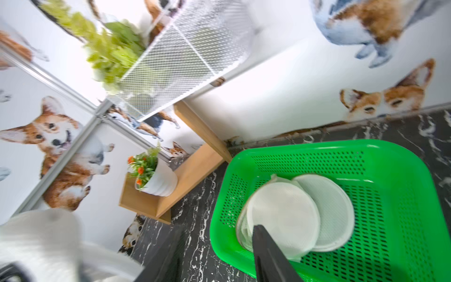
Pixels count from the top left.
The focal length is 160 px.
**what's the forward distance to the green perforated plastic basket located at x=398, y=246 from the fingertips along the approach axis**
Approximately 10.3 centimeters.

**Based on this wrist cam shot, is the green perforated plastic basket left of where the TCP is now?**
No.

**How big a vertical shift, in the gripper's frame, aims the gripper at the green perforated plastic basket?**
Down by 17.2 centimeters.

